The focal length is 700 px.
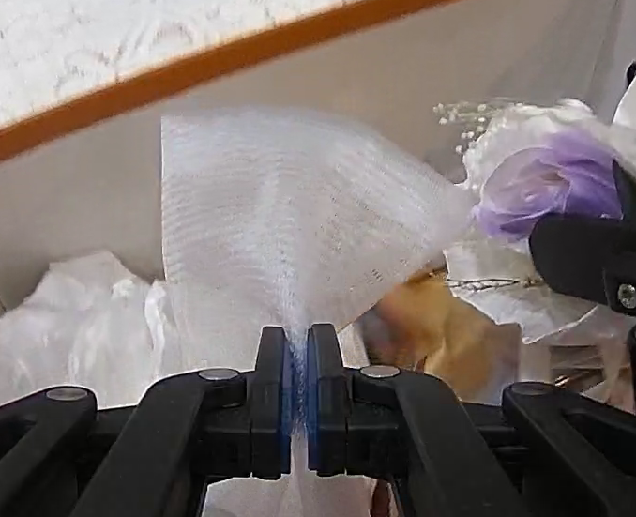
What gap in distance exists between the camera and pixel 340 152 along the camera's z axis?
0.528 feet

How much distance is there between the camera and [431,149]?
0.274 metres

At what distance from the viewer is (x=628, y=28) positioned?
29.3 cm

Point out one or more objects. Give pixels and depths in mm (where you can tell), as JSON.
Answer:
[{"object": "orange-rimmed white box", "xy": [267, 56]}, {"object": "crumpled clear plastic bag", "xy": [80, 328]}, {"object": "white foam mesh sheet", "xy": [295, 216]}, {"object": "purple flower", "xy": [549, 188], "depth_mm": 173}]

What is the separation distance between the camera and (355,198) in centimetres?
15.9

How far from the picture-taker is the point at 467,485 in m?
0.071

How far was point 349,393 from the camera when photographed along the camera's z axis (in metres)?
0.112
